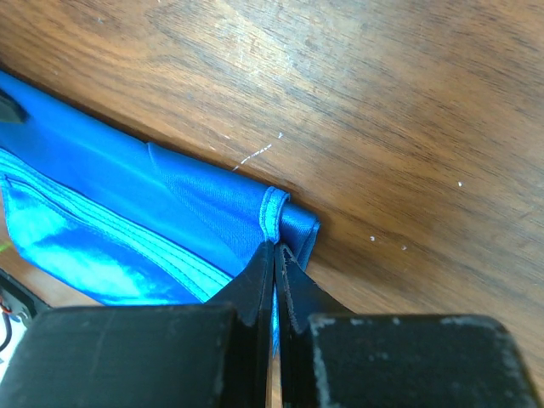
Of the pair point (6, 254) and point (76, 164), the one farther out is point (6, 254).
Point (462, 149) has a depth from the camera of 0.097 meters.
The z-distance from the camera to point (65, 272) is 0.258 meters.
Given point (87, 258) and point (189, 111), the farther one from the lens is point (87, 258).
